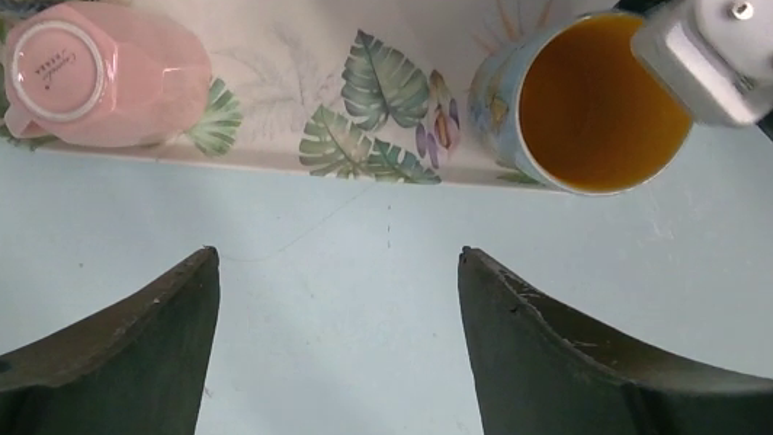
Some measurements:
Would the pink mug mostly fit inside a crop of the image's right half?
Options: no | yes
no
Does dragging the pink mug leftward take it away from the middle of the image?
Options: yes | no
yes
